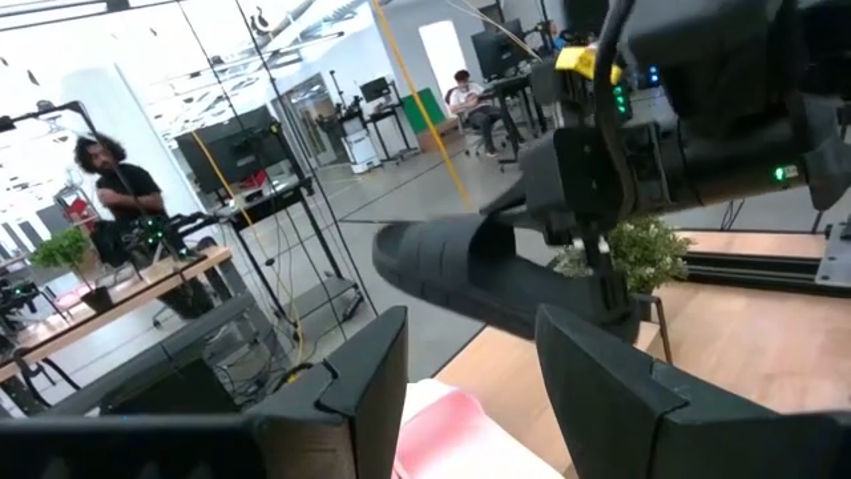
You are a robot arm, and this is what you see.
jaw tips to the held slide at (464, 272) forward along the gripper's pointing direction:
208mm.
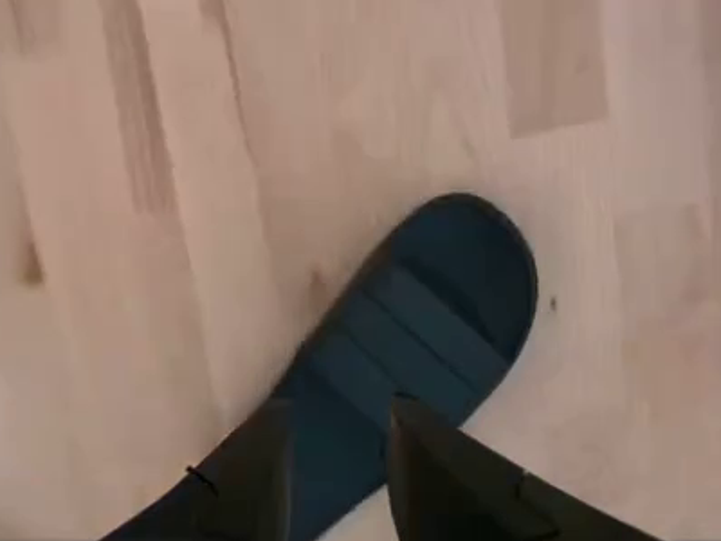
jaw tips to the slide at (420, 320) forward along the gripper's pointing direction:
181mm.
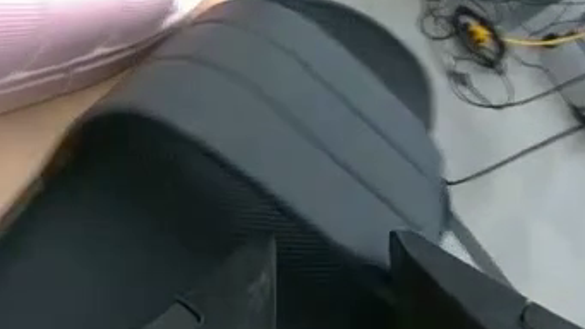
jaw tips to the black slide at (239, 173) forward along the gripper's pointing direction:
9mm.
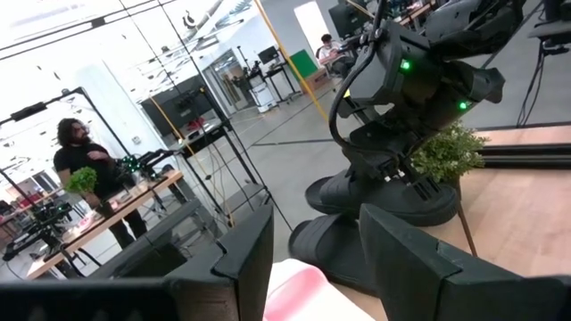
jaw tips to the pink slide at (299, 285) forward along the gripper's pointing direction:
203mm.
